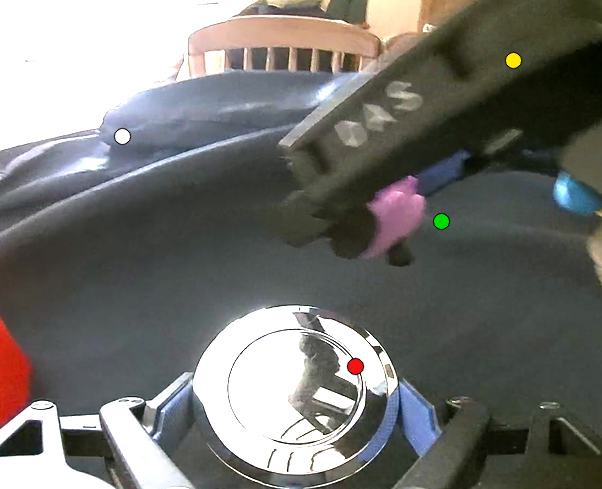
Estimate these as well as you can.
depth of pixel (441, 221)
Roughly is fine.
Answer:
Close to 30 cm.
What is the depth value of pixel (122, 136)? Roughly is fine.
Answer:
It's roughly 37 cm from the lens.
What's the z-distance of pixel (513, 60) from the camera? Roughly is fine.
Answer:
About 6 cm.
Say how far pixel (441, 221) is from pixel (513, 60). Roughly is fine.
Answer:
Roughly 25 cm.
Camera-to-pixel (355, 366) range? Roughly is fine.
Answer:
Around 14 cm.
